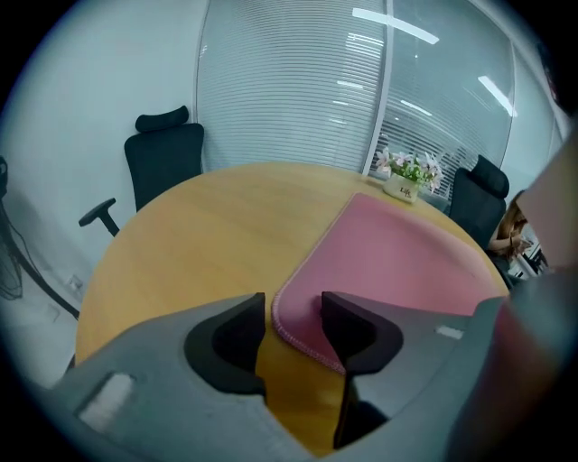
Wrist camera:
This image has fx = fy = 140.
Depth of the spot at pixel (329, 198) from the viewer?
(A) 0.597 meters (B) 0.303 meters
B
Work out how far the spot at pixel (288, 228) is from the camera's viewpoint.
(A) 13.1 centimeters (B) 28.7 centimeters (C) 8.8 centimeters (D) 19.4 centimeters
D
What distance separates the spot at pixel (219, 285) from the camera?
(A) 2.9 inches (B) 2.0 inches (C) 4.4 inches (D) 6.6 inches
C
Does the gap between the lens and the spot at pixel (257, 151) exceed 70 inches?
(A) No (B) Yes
A
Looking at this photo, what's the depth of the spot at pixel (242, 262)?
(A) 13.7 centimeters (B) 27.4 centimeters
A
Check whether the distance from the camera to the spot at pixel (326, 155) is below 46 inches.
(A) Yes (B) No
A
